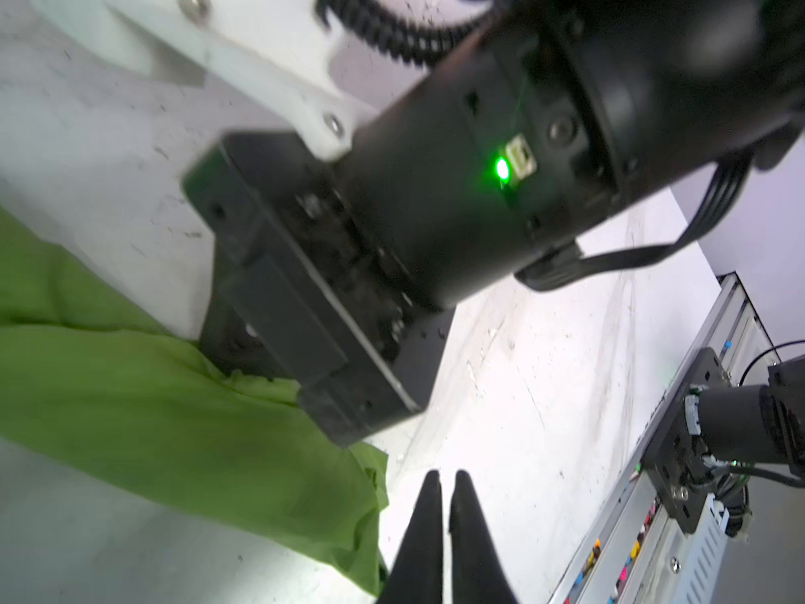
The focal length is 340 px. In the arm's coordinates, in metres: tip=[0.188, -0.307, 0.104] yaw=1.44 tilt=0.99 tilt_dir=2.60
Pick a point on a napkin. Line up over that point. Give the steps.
Napkin: pixel (160, 418)
Spot straight below the gripper: (360, 480)
Error right in the image ≈ -0.076 m
Error up in the image ≈ 0.021 m
Image right, in the arm's axes = (cos(yaw), sin(yaw)) = (cos(1.44), sin(1.44)) = (0.130, 0.991)
Image up, in the arm's axes = (-sin(yaw), cos(yaw)) = (-0.991, 0.130)
Move = error right × image right + error up × image up = -0.076 × (0.130, 0.991) + 0.021 × (-0.991, 0.130) = (-0.031, -0.073) m
Target = tip + move = (0.188, -0.307) + (-0.031, -0.073) = (0.157, -0.380) m
Distance to move = √((-0.031)² + (-0.073)²) = 0.079 m
Lined up before moving (within 0.02 m)? 0.079 ≥ 0.02, so no
